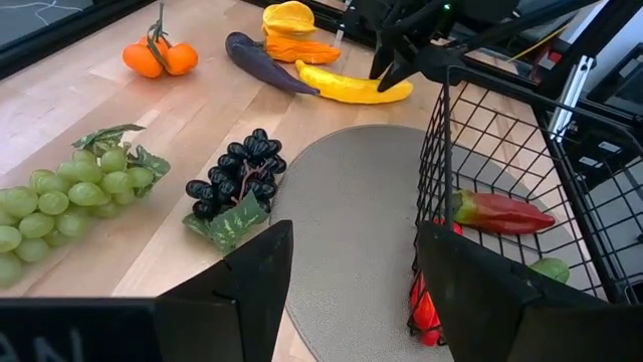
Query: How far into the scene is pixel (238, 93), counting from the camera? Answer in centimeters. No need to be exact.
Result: Around 44cm.
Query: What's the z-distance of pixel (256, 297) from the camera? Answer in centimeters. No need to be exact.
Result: The camera is 7cm from pixel (256, 297).
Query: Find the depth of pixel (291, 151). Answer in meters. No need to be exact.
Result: Maybe 0.39m.
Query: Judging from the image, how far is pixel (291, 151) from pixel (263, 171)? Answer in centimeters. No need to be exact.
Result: Approximately 9cm.
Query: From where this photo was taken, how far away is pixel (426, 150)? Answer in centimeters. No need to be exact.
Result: That's 42cm.
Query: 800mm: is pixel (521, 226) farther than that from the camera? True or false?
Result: false
